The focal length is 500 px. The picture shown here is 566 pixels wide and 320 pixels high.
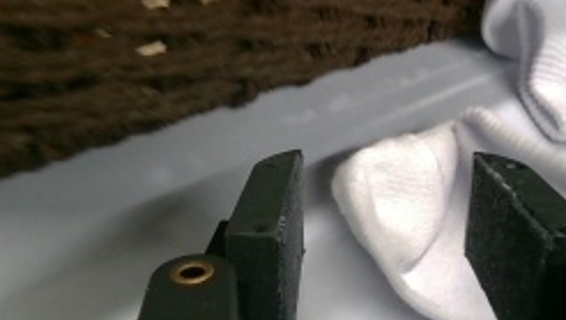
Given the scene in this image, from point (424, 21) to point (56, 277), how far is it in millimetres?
158

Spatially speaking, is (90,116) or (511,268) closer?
(511,268)

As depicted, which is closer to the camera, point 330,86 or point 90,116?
point 90,116

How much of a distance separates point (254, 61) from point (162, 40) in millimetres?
31

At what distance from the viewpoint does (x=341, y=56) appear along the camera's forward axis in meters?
0.17

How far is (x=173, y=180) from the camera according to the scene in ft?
0.42

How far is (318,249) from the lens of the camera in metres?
0.13

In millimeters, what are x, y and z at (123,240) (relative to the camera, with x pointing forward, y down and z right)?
(114, 18, -35)

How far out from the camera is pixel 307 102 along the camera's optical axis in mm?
165

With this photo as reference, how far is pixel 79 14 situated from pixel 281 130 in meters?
0.07

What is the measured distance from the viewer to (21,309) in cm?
9.8

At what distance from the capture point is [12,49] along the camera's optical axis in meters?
0.09

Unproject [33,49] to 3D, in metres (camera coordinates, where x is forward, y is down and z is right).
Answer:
(0.096, -0.020, -0.045)

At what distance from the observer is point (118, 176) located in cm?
12.4

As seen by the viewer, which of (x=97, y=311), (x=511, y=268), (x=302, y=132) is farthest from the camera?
(x=302, y=132)

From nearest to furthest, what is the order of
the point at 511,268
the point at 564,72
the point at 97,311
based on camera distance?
the point at 511,268 < the point at 97,311 < the point at 564,72

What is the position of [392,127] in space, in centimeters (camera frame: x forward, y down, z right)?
(17.2, -1.1, 3.9)

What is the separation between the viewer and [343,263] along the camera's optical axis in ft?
0.41

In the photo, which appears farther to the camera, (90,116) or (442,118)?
(442,118)

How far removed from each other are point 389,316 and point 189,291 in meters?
0.07

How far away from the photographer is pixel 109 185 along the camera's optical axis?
4.80 inches

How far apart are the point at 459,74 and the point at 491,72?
23mm

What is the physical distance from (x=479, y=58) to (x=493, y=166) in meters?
0.15
